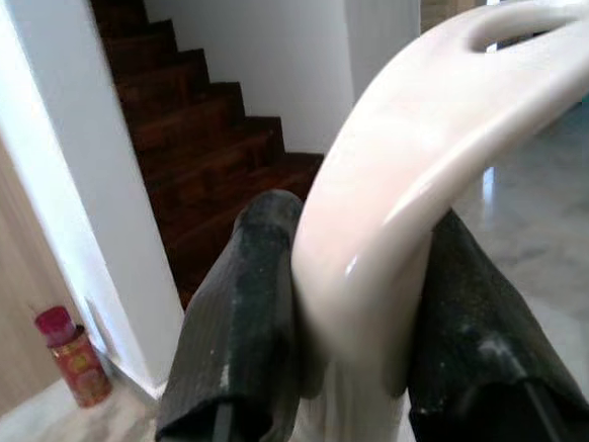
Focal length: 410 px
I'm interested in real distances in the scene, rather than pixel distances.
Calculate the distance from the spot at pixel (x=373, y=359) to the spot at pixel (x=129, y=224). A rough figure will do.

35 inches

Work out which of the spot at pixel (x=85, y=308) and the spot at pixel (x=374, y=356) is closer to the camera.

The spot at pixel (x=374, y=356)

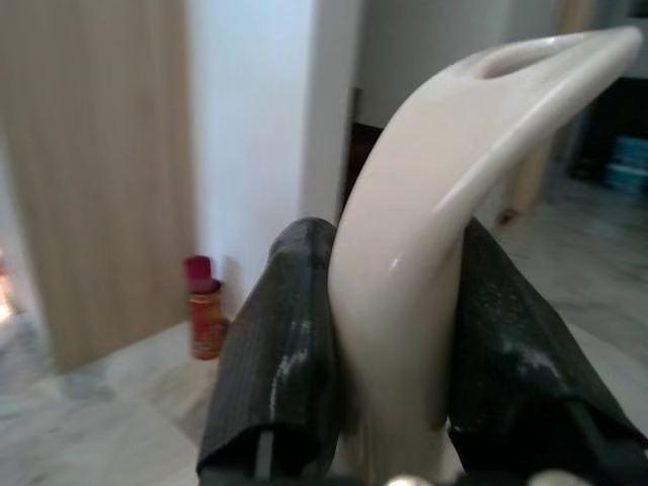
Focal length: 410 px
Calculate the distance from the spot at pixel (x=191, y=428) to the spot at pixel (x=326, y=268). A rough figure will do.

41 inches

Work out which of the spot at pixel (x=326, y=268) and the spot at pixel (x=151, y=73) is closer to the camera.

The spot at pixel (x=326, y=268)

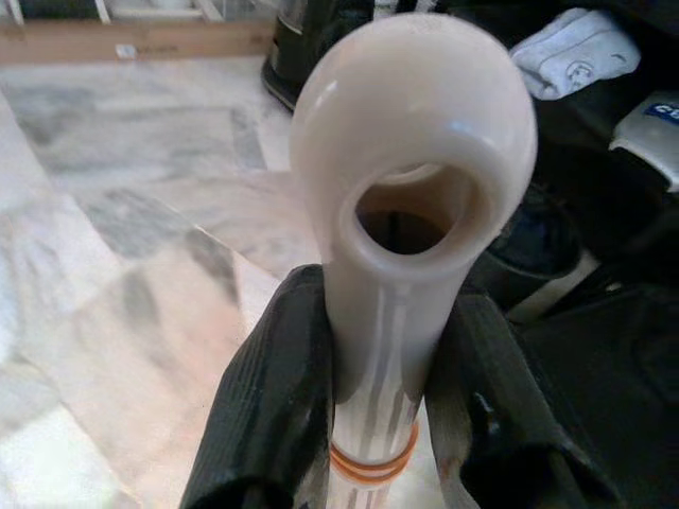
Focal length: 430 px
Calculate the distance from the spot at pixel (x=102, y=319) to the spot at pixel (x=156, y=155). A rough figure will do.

18 inches

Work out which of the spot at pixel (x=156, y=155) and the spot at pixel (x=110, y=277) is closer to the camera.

The spot at pixel (x=110, y=277)

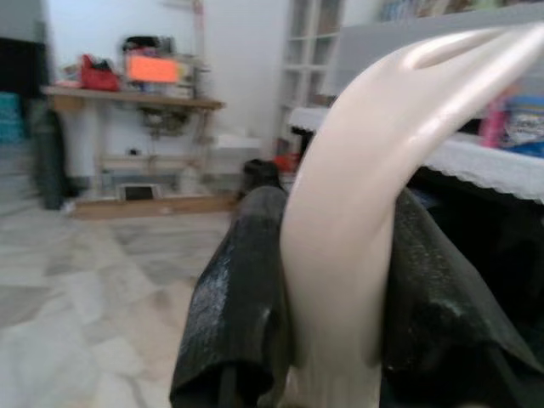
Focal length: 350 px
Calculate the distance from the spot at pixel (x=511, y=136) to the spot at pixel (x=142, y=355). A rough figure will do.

52 inches

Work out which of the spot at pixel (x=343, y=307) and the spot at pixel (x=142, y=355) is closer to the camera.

The spot at pixel (x=343, y=307)

